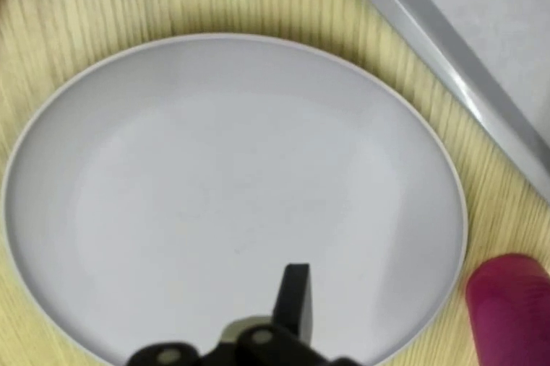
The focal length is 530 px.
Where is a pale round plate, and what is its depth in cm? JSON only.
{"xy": [222, 161], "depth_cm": 29.3}
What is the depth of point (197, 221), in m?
0.314
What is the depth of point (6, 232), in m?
0.292
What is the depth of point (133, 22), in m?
0.252
